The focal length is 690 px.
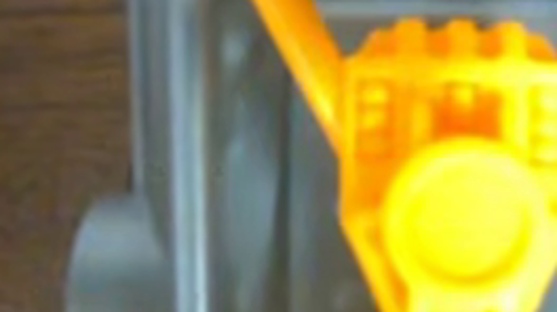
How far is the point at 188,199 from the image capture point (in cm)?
6.8

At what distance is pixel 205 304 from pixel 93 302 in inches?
0.43

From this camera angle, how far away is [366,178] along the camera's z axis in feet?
0.189

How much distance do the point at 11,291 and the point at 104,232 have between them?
5.2 centimetres

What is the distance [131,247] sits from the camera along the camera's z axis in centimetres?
7.0

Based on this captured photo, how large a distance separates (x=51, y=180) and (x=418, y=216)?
7.5cm

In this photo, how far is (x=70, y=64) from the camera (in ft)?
0.368

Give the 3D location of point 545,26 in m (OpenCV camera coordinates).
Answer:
(0.027, -0.013, 0.066)

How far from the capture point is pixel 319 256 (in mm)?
70

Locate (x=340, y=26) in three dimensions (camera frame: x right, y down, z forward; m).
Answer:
(0.006, -0.013, 0.069)

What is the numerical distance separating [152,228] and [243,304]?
0.012 m

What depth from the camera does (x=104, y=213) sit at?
7.2 cm

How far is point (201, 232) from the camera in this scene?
68 mm

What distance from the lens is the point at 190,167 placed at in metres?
0.068

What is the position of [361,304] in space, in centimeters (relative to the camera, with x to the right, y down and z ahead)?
(0.9, 1.5, 7.0)

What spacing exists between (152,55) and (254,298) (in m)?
0.026

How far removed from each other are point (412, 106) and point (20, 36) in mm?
77

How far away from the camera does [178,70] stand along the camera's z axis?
0.068 m
